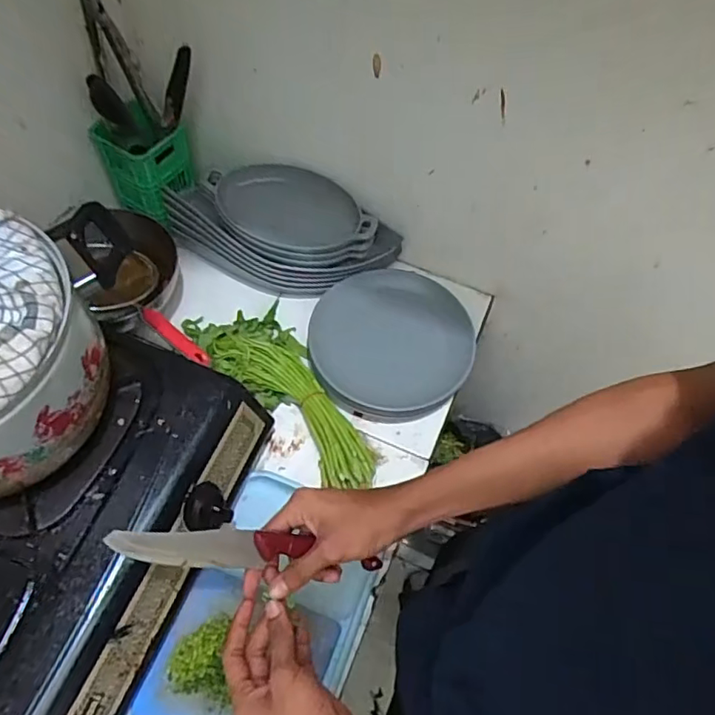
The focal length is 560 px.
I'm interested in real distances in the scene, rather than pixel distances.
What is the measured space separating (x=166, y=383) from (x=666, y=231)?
612 mm

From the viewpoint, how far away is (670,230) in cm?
66.9

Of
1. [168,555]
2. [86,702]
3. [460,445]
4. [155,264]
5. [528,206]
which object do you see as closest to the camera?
[168,555]

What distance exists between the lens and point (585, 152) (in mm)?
632

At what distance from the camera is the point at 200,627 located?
59.4 cm

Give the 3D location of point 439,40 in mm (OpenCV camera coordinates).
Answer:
(86, -333, 592)

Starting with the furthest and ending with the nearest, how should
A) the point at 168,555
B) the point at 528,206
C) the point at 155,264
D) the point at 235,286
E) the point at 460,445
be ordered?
the point at 460,445 > the point at 235,286 > the point at 155,264 > the point at 528,206 > the point at 168,555

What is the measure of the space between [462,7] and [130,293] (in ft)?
1.779

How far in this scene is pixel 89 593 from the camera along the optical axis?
1.730 feet

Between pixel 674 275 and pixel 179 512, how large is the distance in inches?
26.38

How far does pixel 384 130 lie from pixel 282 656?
68.3 cm

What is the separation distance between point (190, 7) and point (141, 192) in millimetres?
249

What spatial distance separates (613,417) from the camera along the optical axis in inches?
16.99

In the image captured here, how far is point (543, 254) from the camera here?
78.8 cm

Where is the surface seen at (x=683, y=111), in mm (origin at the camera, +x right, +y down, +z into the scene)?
(324, -244, 559)

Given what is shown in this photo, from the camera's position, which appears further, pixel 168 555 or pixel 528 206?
pixel 528 206

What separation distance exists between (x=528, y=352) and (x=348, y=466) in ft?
1.454

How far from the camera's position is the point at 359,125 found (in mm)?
826

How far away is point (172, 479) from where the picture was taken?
58.9cm

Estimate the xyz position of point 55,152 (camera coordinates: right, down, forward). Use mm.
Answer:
(-422, -285, 785)

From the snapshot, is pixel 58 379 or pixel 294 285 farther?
pixel 294 285

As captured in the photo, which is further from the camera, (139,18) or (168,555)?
(139,18)

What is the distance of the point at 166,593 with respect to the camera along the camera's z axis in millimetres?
575
